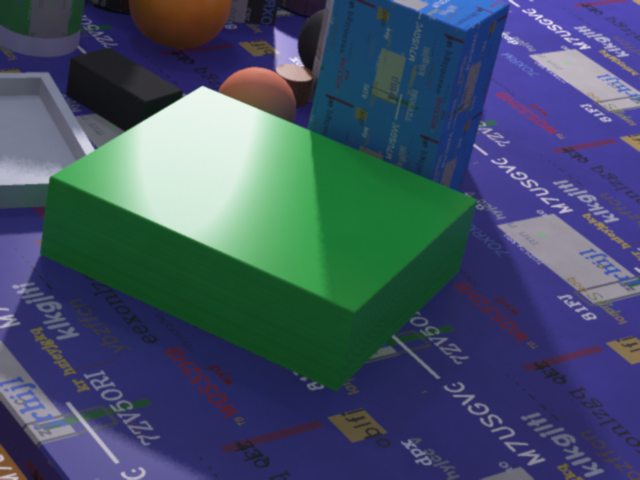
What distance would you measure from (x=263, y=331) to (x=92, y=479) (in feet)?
0.517

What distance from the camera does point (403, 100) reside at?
3.724ft

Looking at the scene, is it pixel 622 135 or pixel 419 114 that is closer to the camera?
pixel 419 114

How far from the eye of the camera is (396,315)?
106.5 centimetres

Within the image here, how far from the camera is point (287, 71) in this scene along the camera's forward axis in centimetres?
131.8

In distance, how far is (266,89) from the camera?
1216 millimetres

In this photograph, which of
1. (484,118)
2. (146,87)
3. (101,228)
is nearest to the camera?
(101,228)

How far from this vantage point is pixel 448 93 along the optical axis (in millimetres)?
1117

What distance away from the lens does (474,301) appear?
3.704 ft

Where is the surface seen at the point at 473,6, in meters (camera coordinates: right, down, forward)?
(0.097, -0.148, 1.131)

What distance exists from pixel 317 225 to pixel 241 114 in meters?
0.139

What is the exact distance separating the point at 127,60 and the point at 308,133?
17.3 centimetres

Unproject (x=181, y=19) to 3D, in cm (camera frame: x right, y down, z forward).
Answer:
(-10.3, -16.4, 132.6)

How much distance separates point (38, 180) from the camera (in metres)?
1.123

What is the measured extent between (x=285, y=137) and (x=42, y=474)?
0.318 metres

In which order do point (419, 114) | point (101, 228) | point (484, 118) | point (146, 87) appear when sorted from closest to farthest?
point (101, 228)
point (419, 114)
point (146, 87)
point (484, 118)

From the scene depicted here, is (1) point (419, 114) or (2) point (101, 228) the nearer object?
(2) point (101, 228)

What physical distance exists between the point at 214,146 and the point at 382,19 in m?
0.132

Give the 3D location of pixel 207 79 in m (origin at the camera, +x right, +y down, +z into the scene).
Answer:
(-0.084, -0.120, 1.332)

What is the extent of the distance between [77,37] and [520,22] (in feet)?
1.365

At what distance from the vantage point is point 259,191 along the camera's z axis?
42.69 inches

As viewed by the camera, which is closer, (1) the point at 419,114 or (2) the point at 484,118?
(1) the point at 419,114

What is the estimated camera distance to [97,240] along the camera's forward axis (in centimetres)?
105.5
